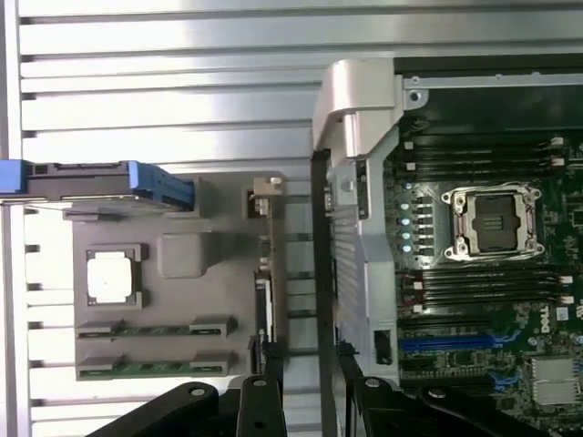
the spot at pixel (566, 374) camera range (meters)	0.353
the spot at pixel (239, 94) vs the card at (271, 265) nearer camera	card at (271, 265)
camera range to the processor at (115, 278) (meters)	0.347
